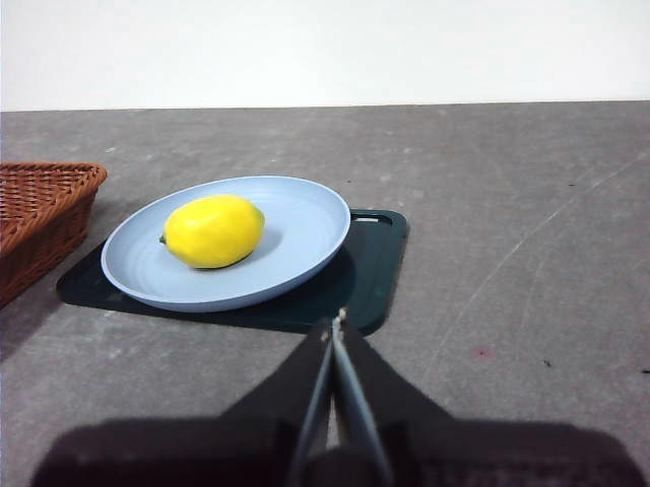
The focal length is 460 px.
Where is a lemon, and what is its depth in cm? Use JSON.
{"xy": [210, 232], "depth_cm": 33.8}
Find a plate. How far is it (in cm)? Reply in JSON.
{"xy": [306, 215], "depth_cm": 41.5}
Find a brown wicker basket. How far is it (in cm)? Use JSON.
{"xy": [30, 238], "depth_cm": 35.6}
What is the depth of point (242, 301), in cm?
31.0
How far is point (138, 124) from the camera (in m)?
0.766
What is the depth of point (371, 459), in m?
0.079
